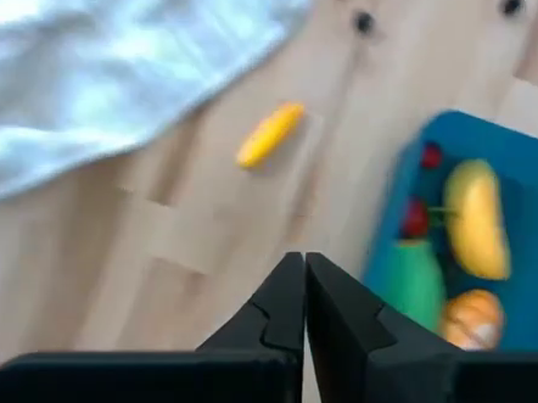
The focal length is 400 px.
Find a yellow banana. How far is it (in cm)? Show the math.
Location: (472, 202)
Endpoints: (465, 161), (484, 278)
Apparent size = √((484 - 465)² + (278 - 161)²) = 119 px
Physical size ≈ 8.9 cm
Distance from the camera = focal length × physical size / apparent size = 400 × 8.9 / 119 = 29.9 cm
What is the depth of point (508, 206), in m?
0.320
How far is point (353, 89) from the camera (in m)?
0.321
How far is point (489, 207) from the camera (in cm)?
28.8
